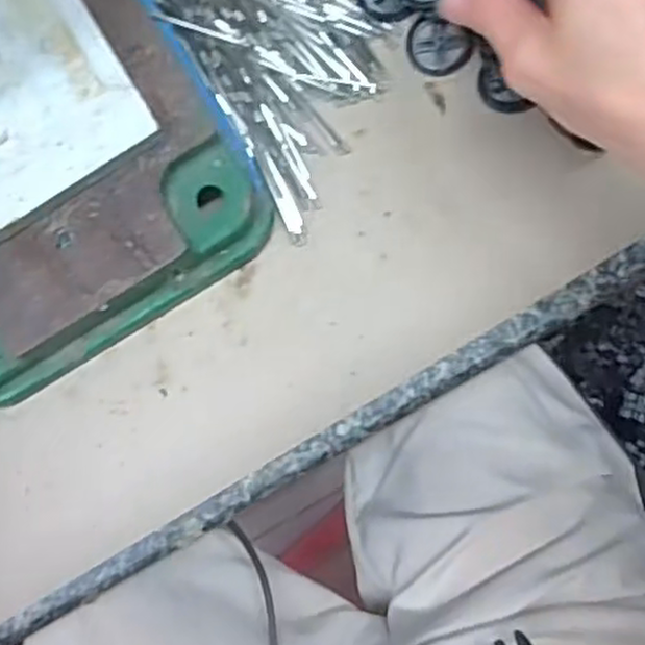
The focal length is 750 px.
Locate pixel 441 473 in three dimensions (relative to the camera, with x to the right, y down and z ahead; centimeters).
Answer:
(7.8, 10.3, 52.3)

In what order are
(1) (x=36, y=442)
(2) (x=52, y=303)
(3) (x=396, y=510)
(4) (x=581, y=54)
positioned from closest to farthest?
(4) (x=581, y=54)
(2) (x=52, y=303)
(1) (x=36, y=442)
(3) (x=396, y=510)

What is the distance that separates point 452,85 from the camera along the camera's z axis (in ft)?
1.141

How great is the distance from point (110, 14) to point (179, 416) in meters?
0.171

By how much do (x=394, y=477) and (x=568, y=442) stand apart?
118 millimetres

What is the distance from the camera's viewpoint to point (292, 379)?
13.04 inches

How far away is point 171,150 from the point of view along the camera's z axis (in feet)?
0.988

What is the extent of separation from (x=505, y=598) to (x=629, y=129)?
0.294 metres

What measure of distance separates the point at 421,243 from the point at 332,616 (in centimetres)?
27.4

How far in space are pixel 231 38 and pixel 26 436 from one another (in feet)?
0.657

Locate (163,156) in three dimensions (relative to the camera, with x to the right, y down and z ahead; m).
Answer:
(-0.065, -0.066, 0.300)

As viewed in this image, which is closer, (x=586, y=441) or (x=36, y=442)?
(x=36, y=442)

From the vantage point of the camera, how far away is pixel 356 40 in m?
0.347

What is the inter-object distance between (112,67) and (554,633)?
0.377 m

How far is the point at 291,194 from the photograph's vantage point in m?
0.339

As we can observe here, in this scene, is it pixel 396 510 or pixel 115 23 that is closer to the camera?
pixel 115 23

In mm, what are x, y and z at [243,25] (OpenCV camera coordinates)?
(-36, -130, 338)

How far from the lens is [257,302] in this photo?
0.337m

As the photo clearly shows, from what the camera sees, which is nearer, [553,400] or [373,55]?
[373,55]

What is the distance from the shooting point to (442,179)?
1.129 feet

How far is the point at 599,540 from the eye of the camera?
465mm

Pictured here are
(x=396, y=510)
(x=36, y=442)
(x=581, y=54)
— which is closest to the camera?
(x=581, y=54)

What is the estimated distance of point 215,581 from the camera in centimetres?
48.4
